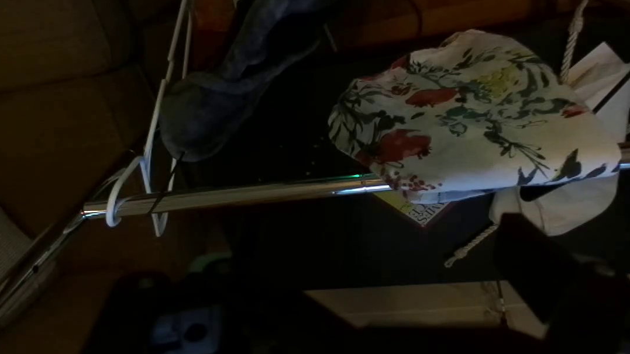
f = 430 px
Prompt: What's the camera depth reading for pixel <378, 312>? Tell me briefly.
Response: Around 1.440 m.

Prompt: How much farther than the floral cloth at pixel <478, 122> is pixel <480, 301> from the camera? Tell me briefly.
Response: Pixel <480, 301> is 1.012 m farther back.

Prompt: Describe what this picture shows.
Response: In a dim scene, a shiny metal rail holds a patterned cloth and white hangers, with a dark fabric item and a white item with rope nearby.

Prompt: How far back from the lens is pixel <511, 200>? Tell me briefly.
Response: It's about 0.834 m away.

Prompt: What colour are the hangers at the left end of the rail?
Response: They are white.

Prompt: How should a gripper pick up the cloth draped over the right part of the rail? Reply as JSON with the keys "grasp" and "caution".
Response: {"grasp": "Pinch a fold of the fabric where it hangs over the rail, then lift it up and clear.", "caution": "Move slowly so the fabric does not snag or drag other things along."}

